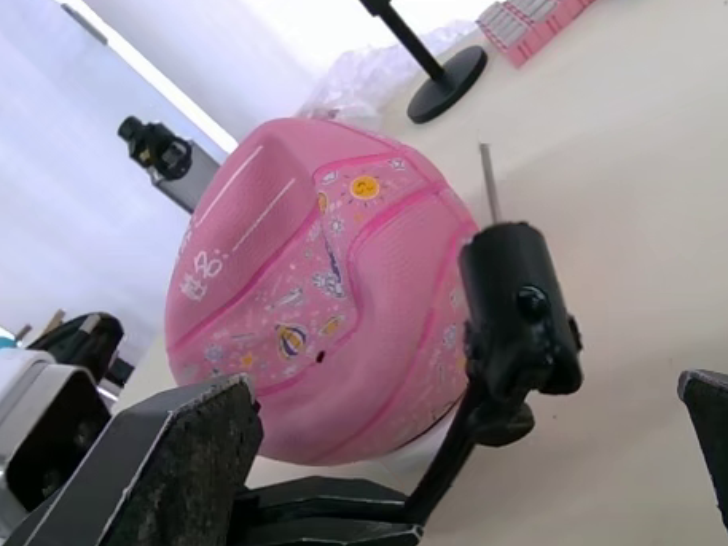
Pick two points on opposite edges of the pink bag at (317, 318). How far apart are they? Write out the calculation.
Actual size ≈ 15.5 cm
Endpoints: (307, 464), (331, 123)
Size in pixels = √((331 − 307)² + (464 − 123)²) = 342 px
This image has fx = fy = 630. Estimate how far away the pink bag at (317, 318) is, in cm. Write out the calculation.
Depth = focal length × actual size ÷ size in pixels = 630 × 15.5 ÷ 342 = 28.6 cm
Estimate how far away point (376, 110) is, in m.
0.677
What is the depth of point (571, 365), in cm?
11.5
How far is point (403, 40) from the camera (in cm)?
59.9
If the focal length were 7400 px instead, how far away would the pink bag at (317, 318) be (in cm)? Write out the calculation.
Depth = focal length × actual size ÷ size in pixels = 7400 × 15.5 ÷ 342 = 335.4 cm
